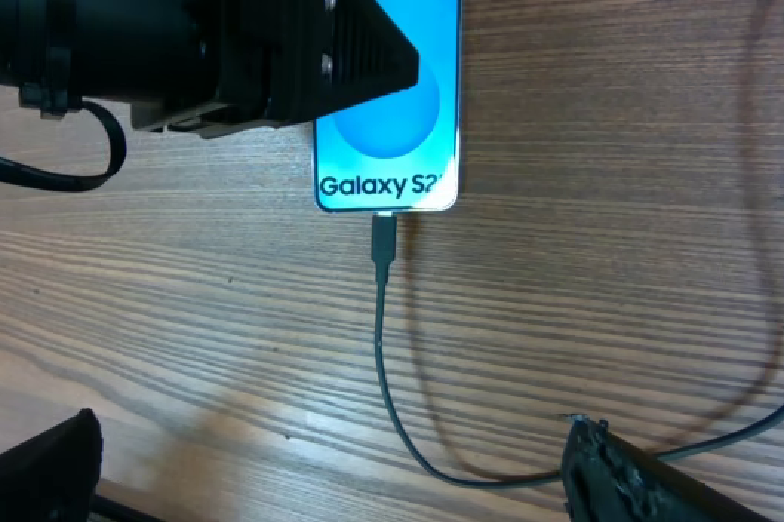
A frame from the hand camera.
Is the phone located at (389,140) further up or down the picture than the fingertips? up
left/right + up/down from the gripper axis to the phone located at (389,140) 2.6cm right, 2.9cm up
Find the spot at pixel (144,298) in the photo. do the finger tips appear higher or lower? lower
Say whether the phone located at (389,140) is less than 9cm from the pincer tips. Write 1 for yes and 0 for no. 0
